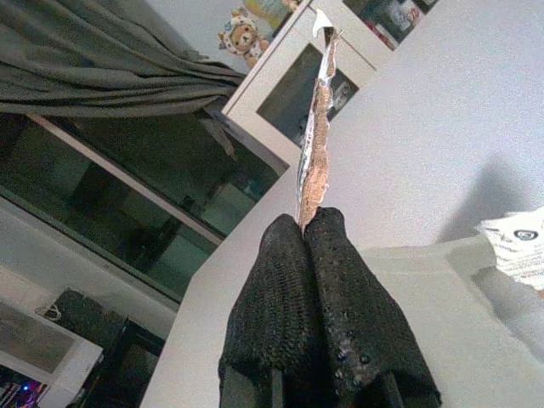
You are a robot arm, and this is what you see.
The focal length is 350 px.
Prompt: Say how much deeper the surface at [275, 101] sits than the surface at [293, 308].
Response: Approx. 92 cm

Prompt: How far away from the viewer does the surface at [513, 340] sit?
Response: Approx. 14 cm

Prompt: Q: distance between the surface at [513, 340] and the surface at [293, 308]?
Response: Approx. 13 cm

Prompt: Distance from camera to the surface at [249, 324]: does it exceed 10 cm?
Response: No

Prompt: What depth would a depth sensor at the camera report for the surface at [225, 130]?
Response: Approx. 139 cm

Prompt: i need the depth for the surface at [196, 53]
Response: Approx. 123 cm

